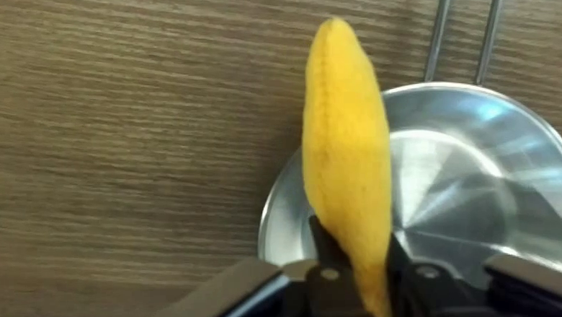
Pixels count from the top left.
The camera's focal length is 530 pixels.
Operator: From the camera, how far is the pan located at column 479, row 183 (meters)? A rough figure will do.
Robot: 0.23 m.
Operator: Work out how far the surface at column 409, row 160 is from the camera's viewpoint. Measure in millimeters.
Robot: 235 mm.
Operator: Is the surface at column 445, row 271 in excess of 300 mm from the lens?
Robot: No.
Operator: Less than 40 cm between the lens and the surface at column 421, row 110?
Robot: Yes.
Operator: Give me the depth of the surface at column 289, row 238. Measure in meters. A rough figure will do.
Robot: 0.22 m.
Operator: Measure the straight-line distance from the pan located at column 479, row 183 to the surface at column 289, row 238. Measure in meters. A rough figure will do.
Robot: 0.09 m.
